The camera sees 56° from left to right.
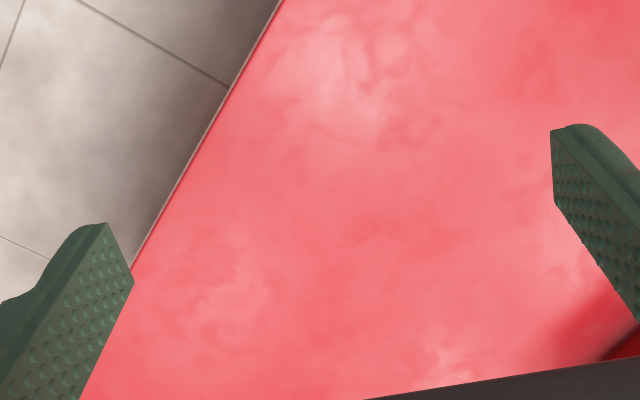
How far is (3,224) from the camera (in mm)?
1389

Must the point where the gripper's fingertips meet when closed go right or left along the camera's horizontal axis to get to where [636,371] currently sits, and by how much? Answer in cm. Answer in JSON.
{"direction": "right", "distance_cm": 3.0}

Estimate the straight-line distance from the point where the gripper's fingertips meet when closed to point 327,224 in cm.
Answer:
25.2

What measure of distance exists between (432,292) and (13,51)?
1096 mm

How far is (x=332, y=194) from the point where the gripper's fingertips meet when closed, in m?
0.241

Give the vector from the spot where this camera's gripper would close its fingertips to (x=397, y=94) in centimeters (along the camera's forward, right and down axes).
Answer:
(20.8, 4.5, -6.6)

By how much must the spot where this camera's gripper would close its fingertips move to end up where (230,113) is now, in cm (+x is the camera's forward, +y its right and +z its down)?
(21.5, -5.7, -5.6)

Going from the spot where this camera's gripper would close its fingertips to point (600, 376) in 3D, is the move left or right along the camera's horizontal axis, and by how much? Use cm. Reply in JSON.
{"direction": "right", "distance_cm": 2.6}

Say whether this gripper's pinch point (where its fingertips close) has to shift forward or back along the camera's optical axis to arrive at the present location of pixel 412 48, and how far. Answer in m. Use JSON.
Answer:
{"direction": "forward", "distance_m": 0.195}

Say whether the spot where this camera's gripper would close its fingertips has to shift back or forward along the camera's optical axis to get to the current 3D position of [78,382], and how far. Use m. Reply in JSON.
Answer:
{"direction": "back", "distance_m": 0.025}

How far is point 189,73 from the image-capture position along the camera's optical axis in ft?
3.987

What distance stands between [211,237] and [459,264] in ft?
0.565

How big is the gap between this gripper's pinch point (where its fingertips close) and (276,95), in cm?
22.1

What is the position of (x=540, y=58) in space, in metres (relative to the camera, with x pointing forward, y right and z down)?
(0.349, 0.128, -0.082)

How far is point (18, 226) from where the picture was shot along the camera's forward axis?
4.563 ft

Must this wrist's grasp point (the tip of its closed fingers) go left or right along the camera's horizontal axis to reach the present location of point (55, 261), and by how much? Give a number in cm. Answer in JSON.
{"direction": "left", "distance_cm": 6.3}

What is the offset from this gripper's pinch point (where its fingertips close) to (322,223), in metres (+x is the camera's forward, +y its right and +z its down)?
(0.251, 0.000, 0.013)

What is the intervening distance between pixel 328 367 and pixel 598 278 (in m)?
0.207

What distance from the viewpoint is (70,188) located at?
4.404 feet

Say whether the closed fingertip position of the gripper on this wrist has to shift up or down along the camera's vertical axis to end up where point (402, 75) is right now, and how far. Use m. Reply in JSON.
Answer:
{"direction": "up", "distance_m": 0.076}
